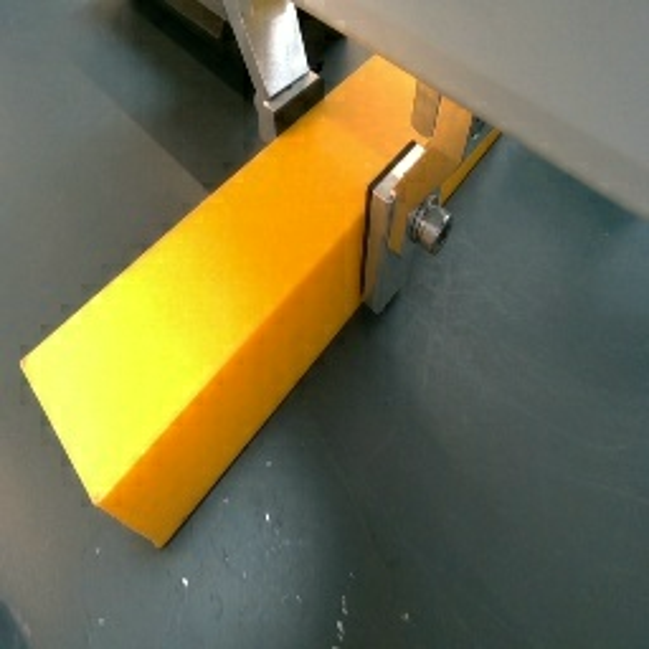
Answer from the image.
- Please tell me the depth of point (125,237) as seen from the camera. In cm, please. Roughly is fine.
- ~16 cm.
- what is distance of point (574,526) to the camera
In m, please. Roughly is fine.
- ~0.12 m.
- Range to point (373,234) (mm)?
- ~116 mm.
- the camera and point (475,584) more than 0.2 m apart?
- No.
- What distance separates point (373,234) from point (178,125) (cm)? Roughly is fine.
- ~12 cm.
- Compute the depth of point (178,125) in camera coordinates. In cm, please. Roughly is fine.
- ~19 cm.
